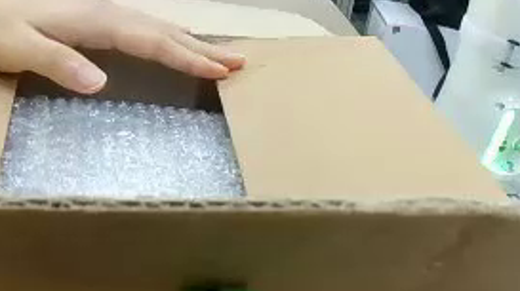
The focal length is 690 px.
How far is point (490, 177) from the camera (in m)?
0.315
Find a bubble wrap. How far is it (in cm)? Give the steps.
Pixel: (101, 149)
Endpoints: (7, 145), (234, 151)
Size in the image = √((234 − 7)² + (151 − 145)²) = 227 px
Actual size ≈ 10.6 cm
Distance from the camera = focal length × actual size / size in the image = 690 × 10.6 / 227 = 32.2 cm
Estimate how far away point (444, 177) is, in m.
0.312
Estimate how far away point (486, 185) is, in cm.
30.9
